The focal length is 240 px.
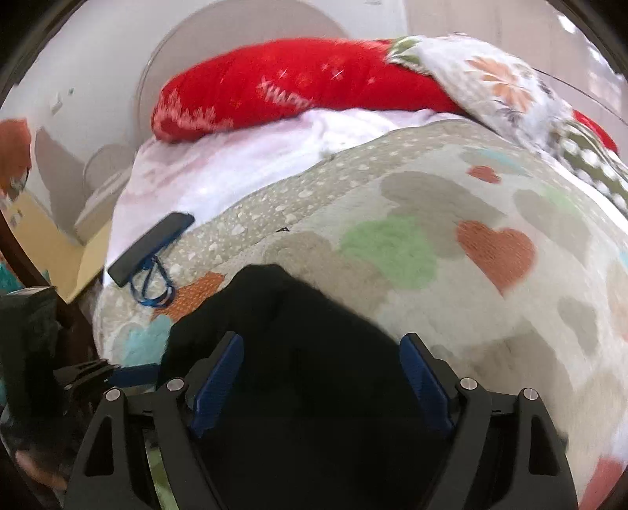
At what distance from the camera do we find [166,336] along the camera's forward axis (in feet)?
0.640

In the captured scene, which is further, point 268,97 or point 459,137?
point 268,97

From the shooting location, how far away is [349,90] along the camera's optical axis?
1.487ft

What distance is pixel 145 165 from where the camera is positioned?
0.588 metres

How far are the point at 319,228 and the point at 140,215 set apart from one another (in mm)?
374

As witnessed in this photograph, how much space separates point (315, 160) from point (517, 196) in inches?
11.70

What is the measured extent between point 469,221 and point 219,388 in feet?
0.857

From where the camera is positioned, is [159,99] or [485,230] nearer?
[485,230]

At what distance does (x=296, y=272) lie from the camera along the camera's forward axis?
220 mm

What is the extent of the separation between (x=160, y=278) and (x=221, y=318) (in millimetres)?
154

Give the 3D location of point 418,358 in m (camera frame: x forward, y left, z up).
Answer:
(0.088, -0.040, -0.036)

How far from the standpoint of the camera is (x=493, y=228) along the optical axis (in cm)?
20.7

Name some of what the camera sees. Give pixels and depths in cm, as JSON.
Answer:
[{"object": "long red pillow", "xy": [294, 86], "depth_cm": 45.7}, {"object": "pants", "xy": [314, 314], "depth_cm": 15.0}]

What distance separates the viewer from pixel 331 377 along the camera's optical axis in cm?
13.0

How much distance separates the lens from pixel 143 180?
502mm

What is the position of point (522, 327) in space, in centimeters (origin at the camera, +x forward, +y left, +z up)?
(14.1, -16.4, -4.6)

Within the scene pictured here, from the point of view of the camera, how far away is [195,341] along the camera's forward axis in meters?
0.155

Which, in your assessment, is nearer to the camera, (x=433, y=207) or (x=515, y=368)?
(x=515, y=368)
